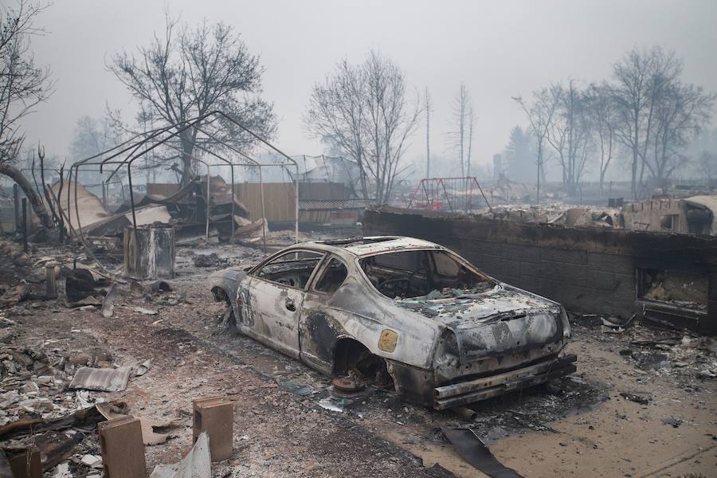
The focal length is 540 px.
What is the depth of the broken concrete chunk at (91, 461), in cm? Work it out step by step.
Opposite edges: (80, 459), (102, 462)
True size ≈ 15.6 cm
Apparent size = √((102 - 80)² + (462 - 459)²) = 22 px
Depth = focal length · true size / apparent size = 540 · 15.6 / 22 = 382.9 cm
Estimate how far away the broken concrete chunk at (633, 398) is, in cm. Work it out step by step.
Opposite edges: (620, 392), (649, 402)
True size ≈ 29.1 cm
Apparent size = √((649 - 620)² + (402 - 392)²) = 31 px
Depth = focal length · true size / apparent size = 540 · 29.1 / 31 = 506.9 cm
